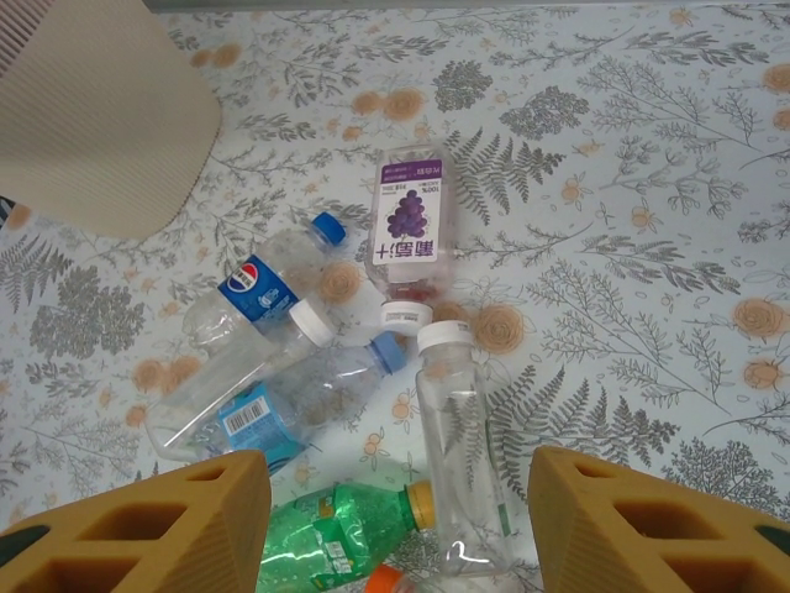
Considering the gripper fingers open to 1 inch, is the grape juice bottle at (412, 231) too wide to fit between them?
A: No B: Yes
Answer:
B
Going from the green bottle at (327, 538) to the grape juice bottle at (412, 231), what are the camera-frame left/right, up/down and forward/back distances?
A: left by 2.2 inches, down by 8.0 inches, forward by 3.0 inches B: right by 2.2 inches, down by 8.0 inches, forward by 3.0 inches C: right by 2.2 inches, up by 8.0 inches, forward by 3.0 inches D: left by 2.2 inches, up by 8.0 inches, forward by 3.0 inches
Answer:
C
